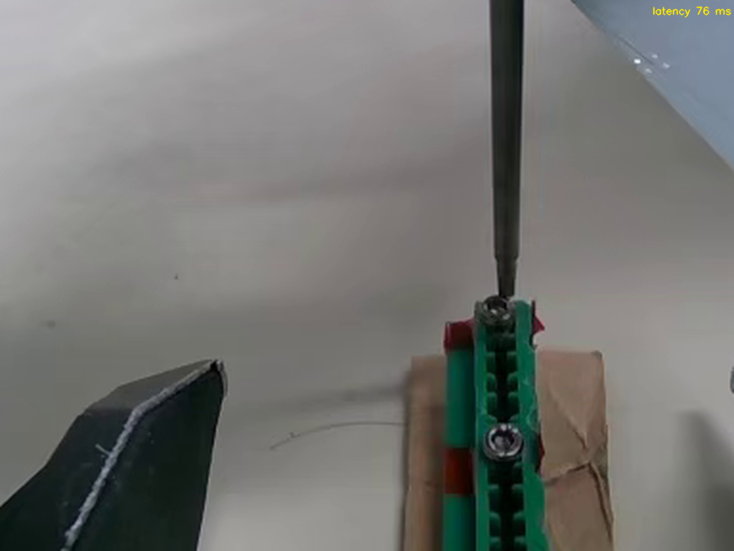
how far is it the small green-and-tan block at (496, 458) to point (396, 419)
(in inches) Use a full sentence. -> The 3D distance between the small green-and-tan block at (496, 458) and point (396, 419) comes to 1.0 inches.
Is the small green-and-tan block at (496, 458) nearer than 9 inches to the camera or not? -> Yes.
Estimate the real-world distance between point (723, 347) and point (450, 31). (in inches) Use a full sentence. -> The actual distance between point (723, 347) and point (450, 31) is close to 4.6 inches.
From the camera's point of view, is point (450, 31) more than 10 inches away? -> No.
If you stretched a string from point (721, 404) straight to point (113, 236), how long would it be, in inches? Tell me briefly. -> Straight-line distance, point (721, 404) to point (113, 236): 4.5 inches.
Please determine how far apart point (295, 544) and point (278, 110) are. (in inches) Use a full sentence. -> The vector from point (295, 544) to point (278, 110) has a length of 4.3 inches.
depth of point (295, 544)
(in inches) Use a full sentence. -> Measured from the camera, point (295, 544) is 3.9 inches away.
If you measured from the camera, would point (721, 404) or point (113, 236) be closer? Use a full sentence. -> In the comparison between point (721, 404) and point (113, 236), the closer to the camera is point (721, 404).
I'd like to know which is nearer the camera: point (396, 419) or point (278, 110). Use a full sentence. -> Between point (396, 419) and point (278, 110), the one more in the foreground is point (396, 419).
